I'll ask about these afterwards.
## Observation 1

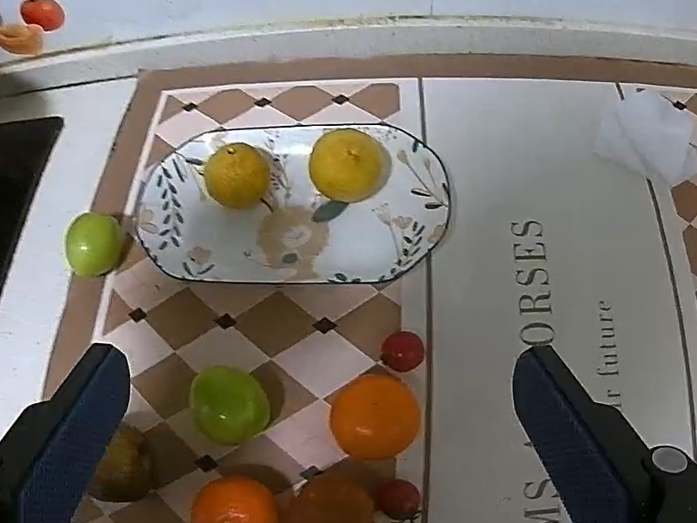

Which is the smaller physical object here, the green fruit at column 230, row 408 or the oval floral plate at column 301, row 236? the green fruit
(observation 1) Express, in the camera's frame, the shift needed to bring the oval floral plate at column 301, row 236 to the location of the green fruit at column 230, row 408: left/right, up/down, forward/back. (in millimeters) 47 mm to the left; 115 mm down; 109 mm back
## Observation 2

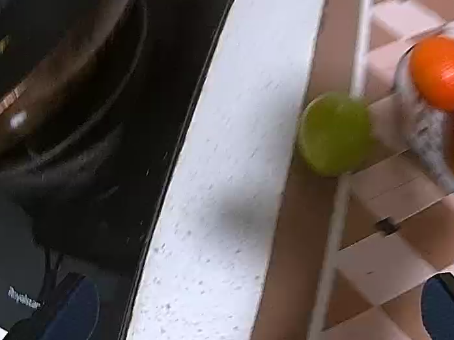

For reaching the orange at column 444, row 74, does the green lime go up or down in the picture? up
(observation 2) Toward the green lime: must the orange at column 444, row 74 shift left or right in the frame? left
